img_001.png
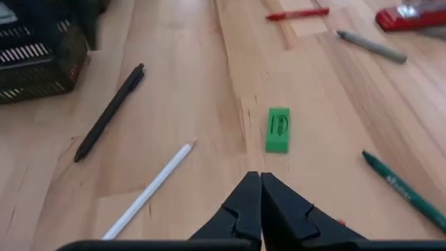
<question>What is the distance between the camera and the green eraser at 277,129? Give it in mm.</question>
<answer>249 mm</answer>
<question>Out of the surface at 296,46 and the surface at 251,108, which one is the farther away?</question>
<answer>The surface at 296,46</answer>
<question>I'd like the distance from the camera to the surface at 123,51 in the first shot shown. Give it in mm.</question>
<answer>386 mm</answer>
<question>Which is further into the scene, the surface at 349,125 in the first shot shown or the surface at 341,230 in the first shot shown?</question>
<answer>The surface at 349,125 in the first shot shown</answer>
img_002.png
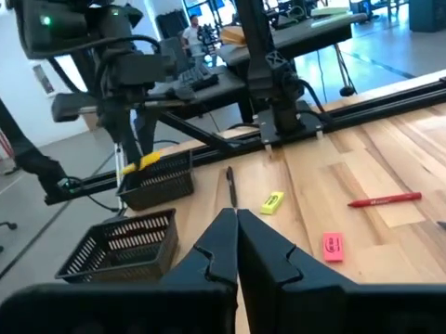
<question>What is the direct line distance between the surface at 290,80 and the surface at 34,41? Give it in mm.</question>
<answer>432 mm</answer>
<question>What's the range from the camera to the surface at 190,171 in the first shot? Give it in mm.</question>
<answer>242 mm</answer>
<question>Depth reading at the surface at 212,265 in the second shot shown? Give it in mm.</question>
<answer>65 mm</answer>
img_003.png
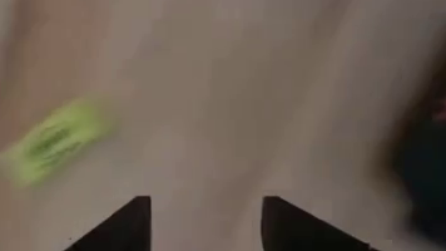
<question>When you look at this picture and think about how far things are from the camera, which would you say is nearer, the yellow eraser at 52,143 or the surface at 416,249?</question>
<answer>The yellow eraser at 52,143</answer>
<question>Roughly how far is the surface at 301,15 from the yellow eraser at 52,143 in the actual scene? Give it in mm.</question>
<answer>131 mm</answer>
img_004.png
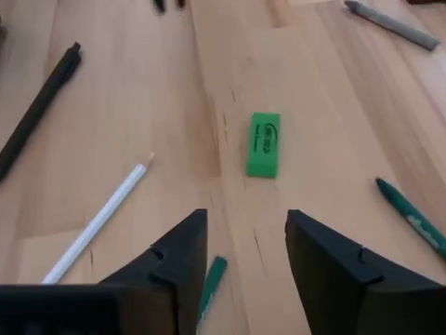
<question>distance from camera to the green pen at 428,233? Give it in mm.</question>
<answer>171 mm</answer>
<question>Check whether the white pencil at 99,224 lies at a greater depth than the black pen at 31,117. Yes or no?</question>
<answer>No</answer>
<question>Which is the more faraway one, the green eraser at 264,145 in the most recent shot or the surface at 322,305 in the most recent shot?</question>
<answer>The green eraser at 264,145 in the most recent shot</answer>
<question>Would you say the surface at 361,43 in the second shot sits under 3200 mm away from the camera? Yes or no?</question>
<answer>No</answer>
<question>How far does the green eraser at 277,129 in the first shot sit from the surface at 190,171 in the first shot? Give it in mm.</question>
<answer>88 mm</answer>
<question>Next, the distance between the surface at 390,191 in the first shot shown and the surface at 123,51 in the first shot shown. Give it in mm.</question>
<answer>358 mm</answer>
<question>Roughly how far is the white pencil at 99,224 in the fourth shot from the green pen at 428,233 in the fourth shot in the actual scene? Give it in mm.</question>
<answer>197 mm</answer>
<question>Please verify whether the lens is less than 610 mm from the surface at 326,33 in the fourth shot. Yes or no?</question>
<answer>Yes</answer>
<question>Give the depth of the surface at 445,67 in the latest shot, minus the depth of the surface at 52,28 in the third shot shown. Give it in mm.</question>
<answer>54 mm</answer>
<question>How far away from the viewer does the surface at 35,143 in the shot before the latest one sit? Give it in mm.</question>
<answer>186 mm</answer>
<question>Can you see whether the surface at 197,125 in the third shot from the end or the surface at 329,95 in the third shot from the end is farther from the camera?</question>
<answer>The surface at 329,95 in the third shot from the end</answer>
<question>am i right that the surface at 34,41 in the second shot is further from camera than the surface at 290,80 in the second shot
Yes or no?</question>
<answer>No</answer>
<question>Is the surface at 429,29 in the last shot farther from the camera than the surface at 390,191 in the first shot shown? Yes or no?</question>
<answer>Yes</answer>
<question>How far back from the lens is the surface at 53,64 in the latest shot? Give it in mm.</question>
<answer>271 mm</answer>
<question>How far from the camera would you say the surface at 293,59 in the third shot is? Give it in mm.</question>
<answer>197 mm</answer>
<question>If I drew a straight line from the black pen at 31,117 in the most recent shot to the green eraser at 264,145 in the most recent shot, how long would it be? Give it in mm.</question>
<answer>181 mm</answer>
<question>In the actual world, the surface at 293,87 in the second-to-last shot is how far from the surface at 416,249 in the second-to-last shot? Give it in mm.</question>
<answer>113 mm</answer>
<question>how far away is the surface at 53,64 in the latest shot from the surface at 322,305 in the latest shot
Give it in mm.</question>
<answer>293 mm</answer>
